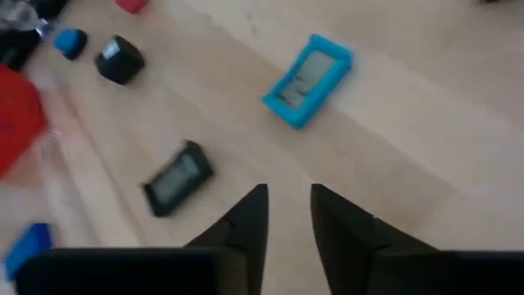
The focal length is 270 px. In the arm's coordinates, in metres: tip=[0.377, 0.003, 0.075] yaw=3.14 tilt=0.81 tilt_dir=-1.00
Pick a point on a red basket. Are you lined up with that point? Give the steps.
Red basket: at (22, 122)
Where the gripper would land if it went straight down: (336, 207)
Gap right in the image: about -0.382 m
Gap up in the image: about 0.118 m
Image right, in the arm's axes = (cos(yaw), sin(yaw)) = (cos(3.14), sin(3.14)) = (-1.000, 0.002)
Image up, in the arm's axes = (-sin(yaw), cos(yaw)) = (-0.002, -1.000)
Move = gap right * image right + gap up * image up = -0.382 * (-1.000, 0.002) + 0.118 * (-0.002, -1.000) = (0.382, -0.119) m
New position = tip + move = (0.377, 0.003) + (0.382, -0.119) = (0.759, -0.116) m
Length of the move = sqrt(0.382^2 + (-0.119)^2) = 0.400 m
Lined up (within 0.02 m)? 0.400 >= 0.02, so no
